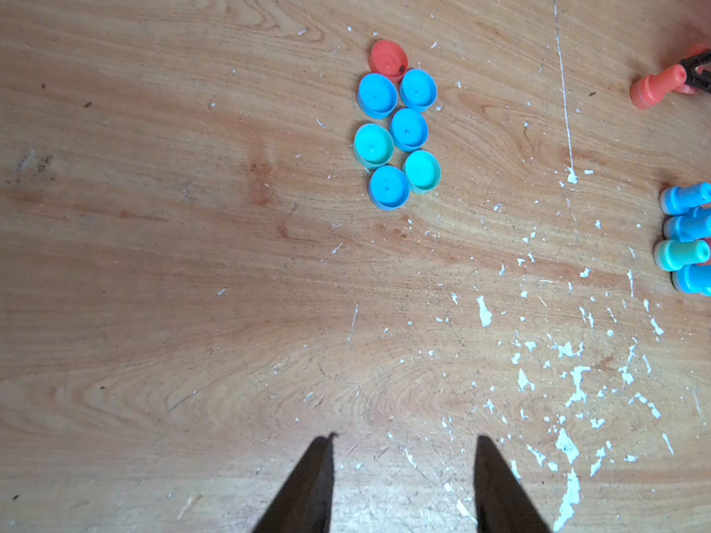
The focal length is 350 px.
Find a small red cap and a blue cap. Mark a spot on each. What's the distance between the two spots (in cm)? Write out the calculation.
Small red cap: pixel (388, 58), depth ~ 24.5 cm
Blue cap: pixel (416, 84), depth ~ 25.0 cm
Gap in the image plane ~ 2.5 cm
Depth gap = 25.0 - 24.5 = 0.5 cm
Straight-line distance = sqrt(gap in the image plane**2 + depth gap**2) = sqrt(2.5**2 + 0.5**2) = 2.5 cm
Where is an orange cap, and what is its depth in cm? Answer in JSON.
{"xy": [653, 87], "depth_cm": 32.4}
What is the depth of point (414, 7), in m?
0.26
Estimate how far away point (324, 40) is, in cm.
23.3
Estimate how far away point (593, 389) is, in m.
0.27
